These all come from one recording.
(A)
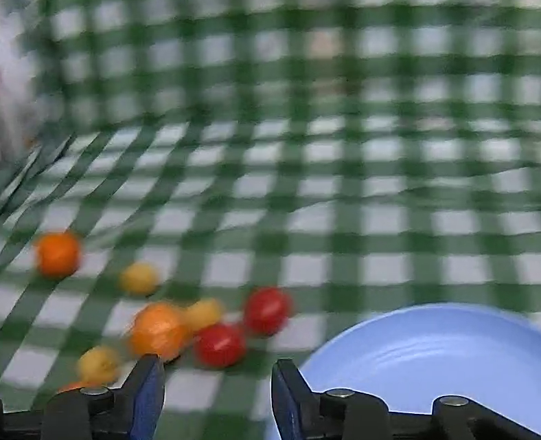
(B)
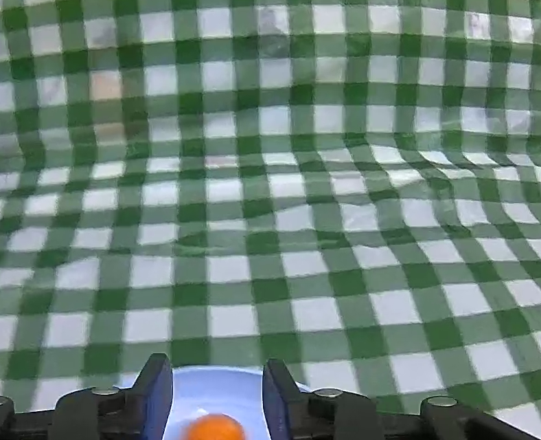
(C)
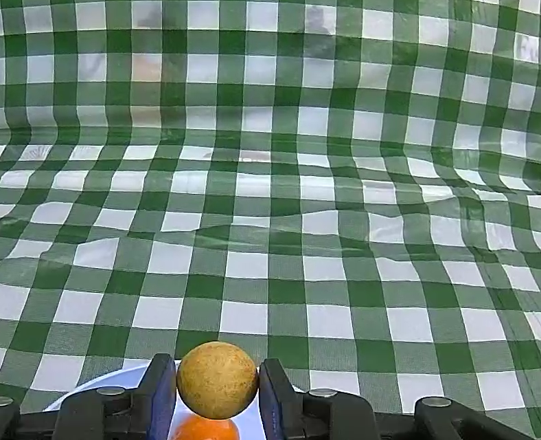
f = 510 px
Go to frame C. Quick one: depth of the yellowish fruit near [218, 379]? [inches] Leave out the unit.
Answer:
5.1
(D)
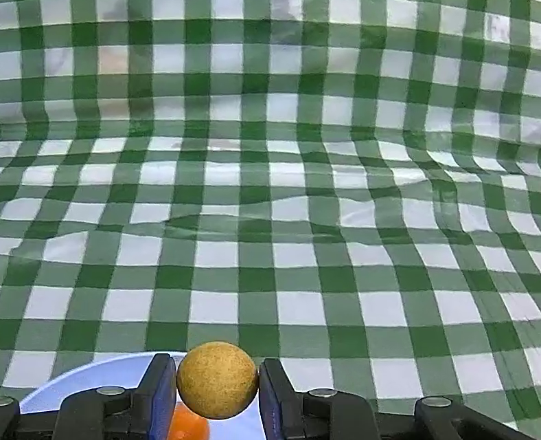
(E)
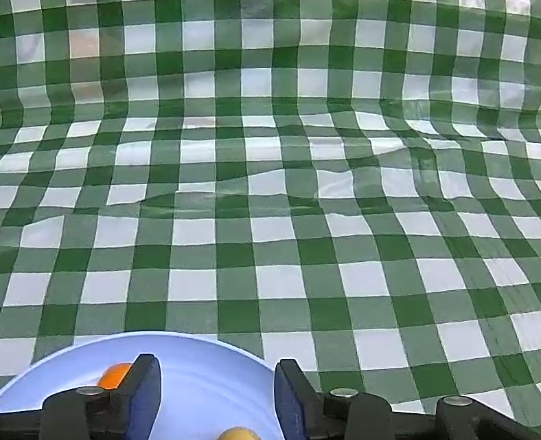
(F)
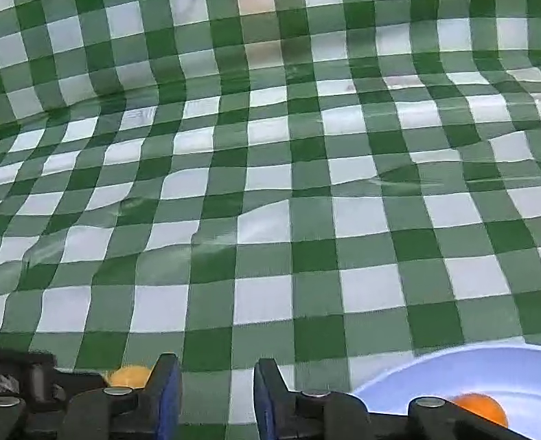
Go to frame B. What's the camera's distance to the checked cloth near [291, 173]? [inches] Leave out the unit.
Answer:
20.8
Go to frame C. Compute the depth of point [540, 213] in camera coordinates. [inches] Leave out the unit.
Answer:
19.6
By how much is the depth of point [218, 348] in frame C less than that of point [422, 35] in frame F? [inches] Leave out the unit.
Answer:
12.5
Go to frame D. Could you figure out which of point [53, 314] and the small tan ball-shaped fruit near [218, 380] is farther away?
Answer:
point [53, 314]
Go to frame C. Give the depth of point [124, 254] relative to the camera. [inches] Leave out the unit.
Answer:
16.1
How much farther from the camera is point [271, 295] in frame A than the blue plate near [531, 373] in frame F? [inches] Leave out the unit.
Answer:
6.2
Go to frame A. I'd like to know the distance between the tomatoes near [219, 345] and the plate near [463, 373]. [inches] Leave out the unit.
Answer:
6.6
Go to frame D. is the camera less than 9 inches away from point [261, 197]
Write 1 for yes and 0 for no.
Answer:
0
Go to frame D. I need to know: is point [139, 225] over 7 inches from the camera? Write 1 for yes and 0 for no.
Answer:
1
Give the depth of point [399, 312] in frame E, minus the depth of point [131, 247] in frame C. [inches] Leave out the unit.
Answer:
-2.6
